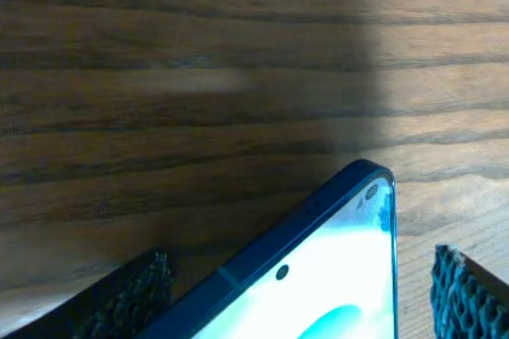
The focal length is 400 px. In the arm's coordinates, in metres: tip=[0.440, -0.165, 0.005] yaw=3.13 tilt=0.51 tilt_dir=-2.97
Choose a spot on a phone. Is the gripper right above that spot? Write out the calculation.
Phone: at (301, 296)
Spot straight below the gripper: (302, 272)
Offset right in the picture: about -0.005 m
Offset up in the picture: about 0.003 m
Picture right, in the arm's axes = (cos(yaw), sin(yaw)) = (cos(3.13), sin(3.13)) = (-1.000, 0.012)
Picture up, in the arm's axes = (-sin(yaw), cos(yaw)) = (-0.012, -1.000)
Move = offset right * picture right + offset up * picture up = -0.005 * (-1.000, 0.012) + 0.003 * (-0.012, -1.000) = (0.005, -0.003) m
New position = tip + move = (0.440, -0.165) + (0.005, -0.003) = (0.445, -0.168) m
Length of the move = sqrt(0.005^2 + (-0.003)^2) = 0.006 m
Lined up (within 0.02 m)? 0.006 < 0.02, so yes
